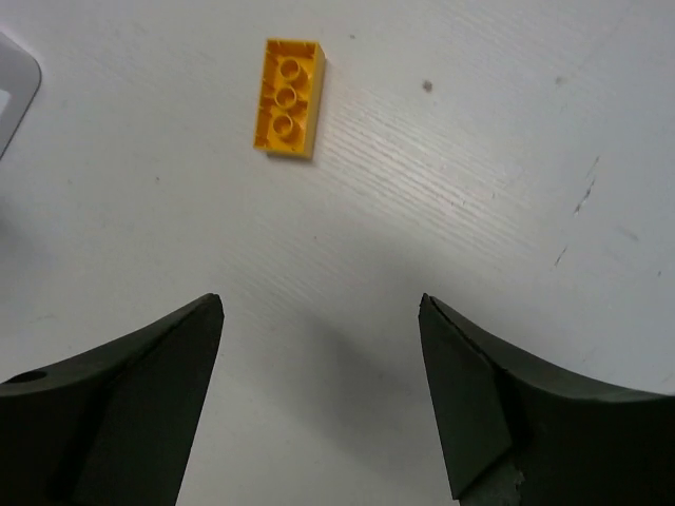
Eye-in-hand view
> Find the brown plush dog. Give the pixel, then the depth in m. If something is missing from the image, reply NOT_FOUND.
NOT_FOUND
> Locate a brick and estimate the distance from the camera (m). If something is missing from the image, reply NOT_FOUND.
(287, 98), 0.247 m
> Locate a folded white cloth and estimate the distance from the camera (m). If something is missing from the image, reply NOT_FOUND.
NOT_FOUND
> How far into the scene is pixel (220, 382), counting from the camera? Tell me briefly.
0.286 m.
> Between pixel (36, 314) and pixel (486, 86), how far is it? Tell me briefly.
About 0.354 m apart.
